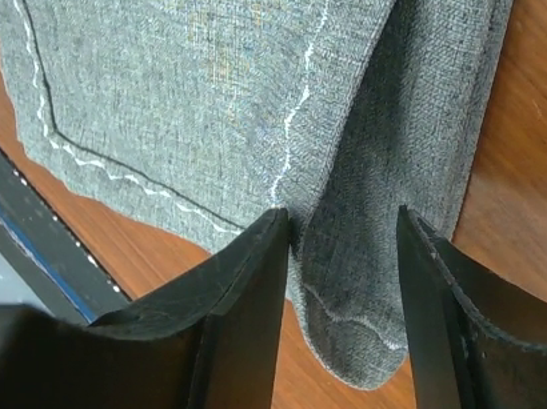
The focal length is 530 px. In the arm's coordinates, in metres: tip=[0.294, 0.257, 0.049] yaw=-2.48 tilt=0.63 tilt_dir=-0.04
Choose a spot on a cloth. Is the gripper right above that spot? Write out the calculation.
Cloth: at (247, 21)
Going straight down, the gripper lands at: (372, 187)
Error right in the image ≈ -0.051 m
Error up in the image ≈ 0.044 m
Image right, in the arm's axes = (cos(yaw), sin(yaw)) = (cos(-2.48), sin(-2.48)) = (-0.789, -0.614)
Image up, in the arm's axes = (-sin(yaw), cos(yaw)) = (0.614, -0.789)
Move = error right * image right + error up * image up = -0.051 * (-0.789, -0.614) + 0.044 * (0.614, -0.789) = (0.067, -0.003) m
New position = tip + move = (0.294, 0.257) + (0.067, -0.003) = (0.361, 0.254) m
Distance to move = sqrt(0.067^2 + (-0.003)^2) = 0.067 m
Lined up (within 0.02 m)? 0.067 >= 0.02, so no
